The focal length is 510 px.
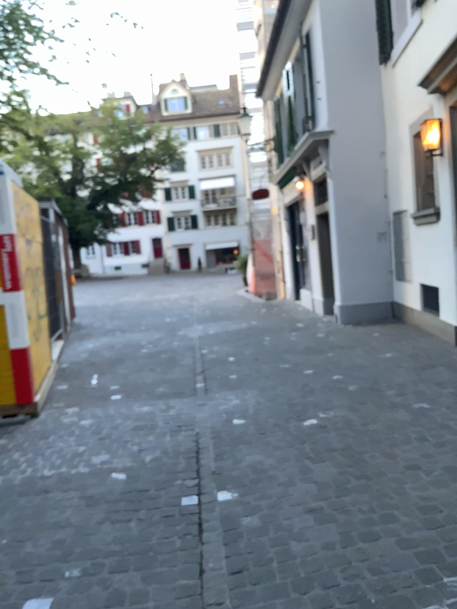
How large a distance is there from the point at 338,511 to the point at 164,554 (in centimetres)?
83

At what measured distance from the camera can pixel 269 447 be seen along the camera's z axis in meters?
3.35

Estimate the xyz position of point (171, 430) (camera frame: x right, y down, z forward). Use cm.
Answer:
(-43, 101, 391)

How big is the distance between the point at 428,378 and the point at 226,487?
2.28 metres

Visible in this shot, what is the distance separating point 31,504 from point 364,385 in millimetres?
2728

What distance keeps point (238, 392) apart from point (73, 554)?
8.59ft

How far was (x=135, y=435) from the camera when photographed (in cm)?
386

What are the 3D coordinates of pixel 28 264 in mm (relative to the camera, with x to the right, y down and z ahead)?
(-1866, -317, 4820)

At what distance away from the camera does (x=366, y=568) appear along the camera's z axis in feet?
6.59

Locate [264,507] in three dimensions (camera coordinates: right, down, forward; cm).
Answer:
(19, 106, 260)

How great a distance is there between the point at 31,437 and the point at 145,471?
127cm

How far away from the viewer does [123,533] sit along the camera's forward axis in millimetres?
2494

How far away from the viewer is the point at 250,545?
7.54ft

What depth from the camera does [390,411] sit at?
3.68 metres

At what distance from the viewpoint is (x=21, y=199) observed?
4727 millimetres

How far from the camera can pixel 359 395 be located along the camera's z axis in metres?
4.13

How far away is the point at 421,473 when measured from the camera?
2.70m
